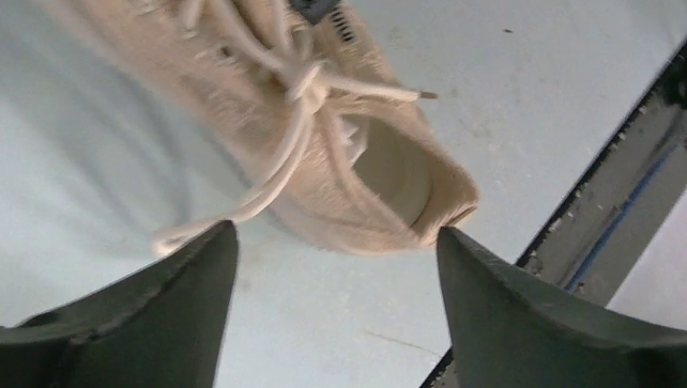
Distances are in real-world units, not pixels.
(1) Tell me the distance between the spot at <15, 387> and the spot at <72, 157>.
Solution: ~164 mm.
(2) So how much further back is the spot at <656, 71> than the spot at <455, 31>, then?
Solution: ~113 mm.
(3) Does the spot at <48, 79> appear deeper in the image than the spot at <257, 261>?
Solution: No.
(4) Find the depth of the spot at <72, 157>.
Solution: ~191 mm.
